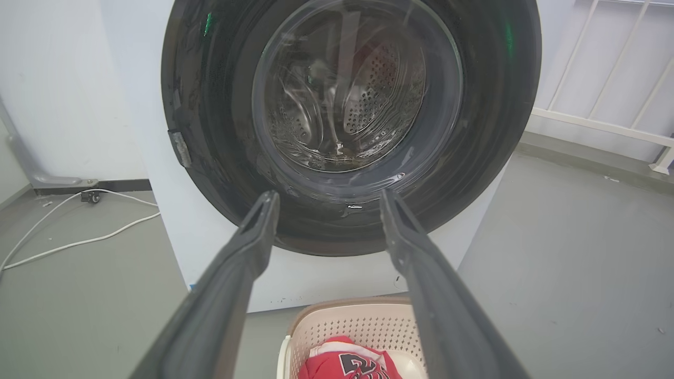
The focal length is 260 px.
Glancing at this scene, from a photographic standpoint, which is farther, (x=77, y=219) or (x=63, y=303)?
(x=77, y=219)

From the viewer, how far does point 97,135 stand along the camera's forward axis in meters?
0.901

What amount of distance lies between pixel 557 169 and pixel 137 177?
2.061 m

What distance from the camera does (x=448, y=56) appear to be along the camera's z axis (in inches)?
14.06

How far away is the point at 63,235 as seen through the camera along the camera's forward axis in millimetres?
806

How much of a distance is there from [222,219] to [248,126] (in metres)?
0.176

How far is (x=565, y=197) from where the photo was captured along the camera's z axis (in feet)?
3.776

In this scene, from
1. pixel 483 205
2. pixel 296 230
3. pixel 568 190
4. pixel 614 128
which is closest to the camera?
pixel 296 230

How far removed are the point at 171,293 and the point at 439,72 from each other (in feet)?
2.589

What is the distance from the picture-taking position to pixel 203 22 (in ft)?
0.875

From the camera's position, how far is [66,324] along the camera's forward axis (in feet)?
1.855

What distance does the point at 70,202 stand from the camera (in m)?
0.952

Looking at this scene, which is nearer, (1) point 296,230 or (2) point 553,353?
(1) point 296,230

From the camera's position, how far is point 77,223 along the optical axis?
2.807 ft

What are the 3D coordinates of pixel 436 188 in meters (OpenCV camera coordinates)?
(0.176, 0.013, 0.454)

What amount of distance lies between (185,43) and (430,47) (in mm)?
311

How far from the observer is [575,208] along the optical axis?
3.526 ft

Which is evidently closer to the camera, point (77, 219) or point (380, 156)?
point (380, 156)

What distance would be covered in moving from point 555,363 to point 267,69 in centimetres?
84.0

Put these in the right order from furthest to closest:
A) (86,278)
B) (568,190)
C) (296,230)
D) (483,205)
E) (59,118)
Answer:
(568,190)
(59,118)
(86,278)
(483,205)
(296,230)

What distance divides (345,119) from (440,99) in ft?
0.507

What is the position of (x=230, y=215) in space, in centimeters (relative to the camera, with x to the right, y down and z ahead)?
(-16.0, 5.1, 39.1)

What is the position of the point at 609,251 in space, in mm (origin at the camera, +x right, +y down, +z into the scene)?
(964, 249, 860)
